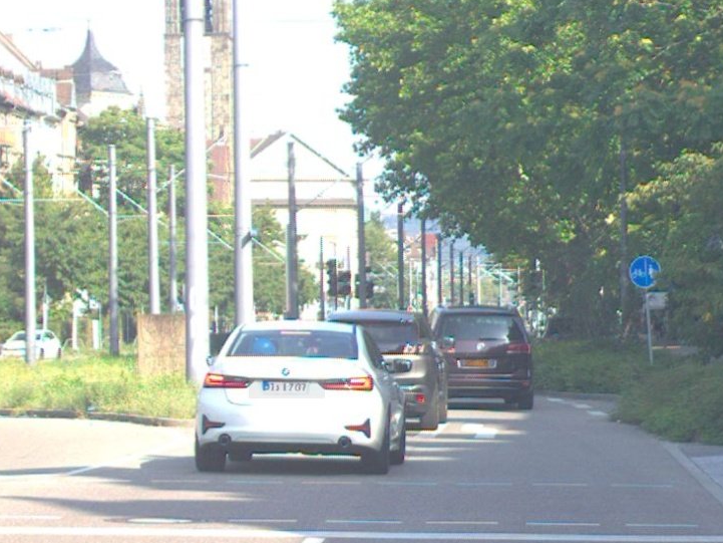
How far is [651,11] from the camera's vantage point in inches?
2641

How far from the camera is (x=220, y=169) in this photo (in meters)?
48.8

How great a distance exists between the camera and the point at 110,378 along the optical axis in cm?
5603

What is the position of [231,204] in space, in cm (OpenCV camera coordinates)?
(-186, -94, 4898)

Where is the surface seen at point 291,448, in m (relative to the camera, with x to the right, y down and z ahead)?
(-0.66, 1.65, 32.33)

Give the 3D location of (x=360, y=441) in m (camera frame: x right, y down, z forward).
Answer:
(-0.01, 1.54, 31.34)

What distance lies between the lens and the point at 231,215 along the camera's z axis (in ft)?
161

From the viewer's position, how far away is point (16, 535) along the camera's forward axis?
22.3 metres

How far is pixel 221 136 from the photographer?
48875mm

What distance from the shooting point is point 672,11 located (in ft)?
220

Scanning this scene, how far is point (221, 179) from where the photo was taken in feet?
160

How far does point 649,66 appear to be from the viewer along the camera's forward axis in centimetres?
6857
